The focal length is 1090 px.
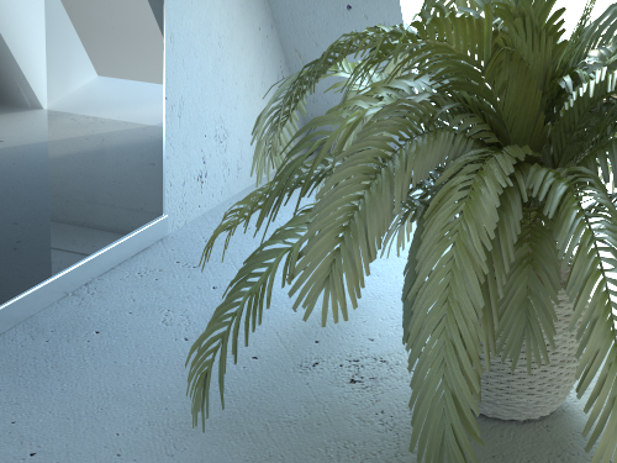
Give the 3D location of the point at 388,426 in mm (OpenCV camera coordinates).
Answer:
(145, 351, 1987)

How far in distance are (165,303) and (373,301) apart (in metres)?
0.47

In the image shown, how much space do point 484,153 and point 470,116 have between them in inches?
2.8

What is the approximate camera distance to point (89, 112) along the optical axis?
2.46 metres

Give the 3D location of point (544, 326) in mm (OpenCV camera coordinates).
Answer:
(373, 150, 1715)

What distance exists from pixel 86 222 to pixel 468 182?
3.74ft

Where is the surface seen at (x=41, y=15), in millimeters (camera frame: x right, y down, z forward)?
(-539, -438, 2237)

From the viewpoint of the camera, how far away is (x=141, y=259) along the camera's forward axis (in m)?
2.72

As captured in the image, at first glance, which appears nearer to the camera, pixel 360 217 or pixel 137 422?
pixel 360 217

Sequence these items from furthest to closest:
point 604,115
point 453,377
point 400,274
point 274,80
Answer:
point 274,80
point 400,274
point 604,115
point 453,377

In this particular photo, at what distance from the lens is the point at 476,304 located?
1.58m

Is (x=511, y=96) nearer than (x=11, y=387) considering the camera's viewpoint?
Yes

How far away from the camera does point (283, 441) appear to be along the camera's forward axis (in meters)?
1.93

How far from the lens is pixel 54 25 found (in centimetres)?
229

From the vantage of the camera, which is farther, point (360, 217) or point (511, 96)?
point (511, 96)

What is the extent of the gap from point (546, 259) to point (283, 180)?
17.7 inches

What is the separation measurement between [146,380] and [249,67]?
132 centimetres

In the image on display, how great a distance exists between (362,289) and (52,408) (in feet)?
2.76

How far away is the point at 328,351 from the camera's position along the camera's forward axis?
2.27m

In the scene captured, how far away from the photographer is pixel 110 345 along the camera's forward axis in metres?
2.27

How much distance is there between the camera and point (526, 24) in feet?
5.61

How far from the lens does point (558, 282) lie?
1.72 meters

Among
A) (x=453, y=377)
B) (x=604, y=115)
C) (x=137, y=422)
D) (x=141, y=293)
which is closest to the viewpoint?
(x=453, y=377)
